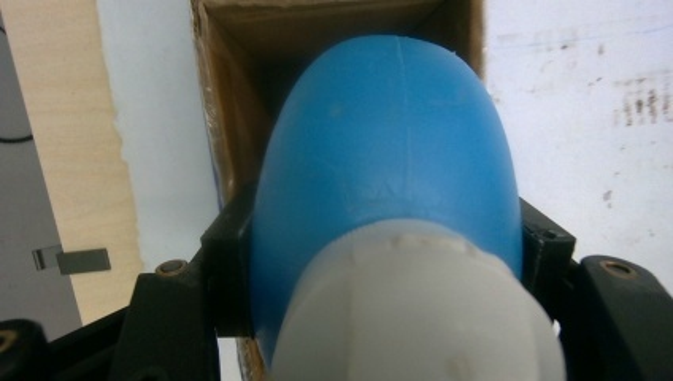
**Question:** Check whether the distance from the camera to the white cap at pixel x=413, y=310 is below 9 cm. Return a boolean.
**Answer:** True

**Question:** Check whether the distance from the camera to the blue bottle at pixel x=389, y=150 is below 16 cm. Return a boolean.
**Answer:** True

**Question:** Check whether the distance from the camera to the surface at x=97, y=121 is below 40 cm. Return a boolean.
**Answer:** True

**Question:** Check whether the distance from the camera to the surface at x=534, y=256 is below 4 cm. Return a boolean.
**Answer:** False

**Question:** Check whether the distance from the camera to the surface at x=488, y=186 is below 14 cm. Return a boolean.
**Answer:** True

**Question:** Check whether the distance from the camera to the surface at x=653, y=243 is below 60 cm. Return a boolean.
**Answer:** True

